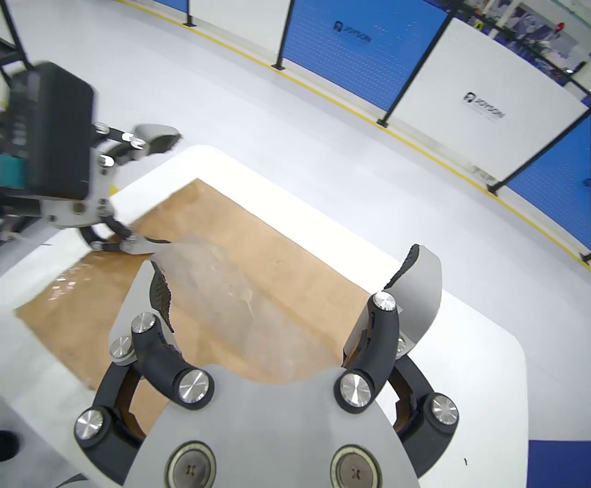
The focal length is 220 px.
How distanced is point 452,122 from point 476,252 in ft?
4.676

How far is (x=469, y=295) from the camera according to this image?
1.448m

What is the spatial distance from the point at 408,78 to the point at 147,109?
8.004 feet

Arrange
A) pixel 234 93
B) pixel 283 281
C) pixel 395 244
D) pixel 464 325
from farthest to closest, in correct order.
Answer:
pixel 234 93 > pixel 395 244 > pixel 464 325 > pixel 283 281

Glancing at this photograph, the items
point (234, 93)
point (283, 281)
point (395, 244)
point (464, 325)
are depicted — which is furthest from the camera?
point (234, 93)

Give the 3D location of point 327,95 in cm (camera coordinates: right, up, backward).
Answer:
(52.5, 166.0, -244.7)

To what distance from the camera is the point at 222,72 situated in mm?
2169

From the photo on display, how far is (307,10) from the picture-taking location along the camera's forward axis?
6.851 ft

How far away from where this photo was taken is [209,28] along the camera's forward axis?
2638 mm

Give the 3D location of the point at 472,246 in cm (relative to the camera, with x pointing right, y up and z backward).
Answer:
(158.5, -3.8, -173.2)

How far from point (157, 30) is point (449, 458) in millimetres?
3847

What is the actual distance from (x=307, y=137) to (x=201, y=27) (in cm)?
234.4

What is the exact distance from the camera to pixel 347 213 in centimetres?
155.9

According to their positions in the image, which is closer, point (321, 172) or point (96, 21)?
point (321, 172)

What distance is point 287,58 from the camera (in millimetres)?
2472

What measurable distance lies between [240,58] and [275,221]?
9.327 ft

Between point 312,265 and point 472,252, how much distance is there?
2.075 metres

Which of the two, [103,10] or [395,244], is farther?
[103,10]

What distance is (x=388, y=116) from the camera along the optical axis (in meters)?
2.369

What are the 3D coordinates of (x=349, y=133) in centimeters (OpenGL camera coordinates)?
(67.3, 105.5, -213.1)

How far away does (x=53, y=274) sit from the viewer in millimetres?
339

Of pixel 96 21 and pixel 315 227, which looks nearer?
pixel 315 227

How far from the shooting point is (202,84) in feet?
6.483
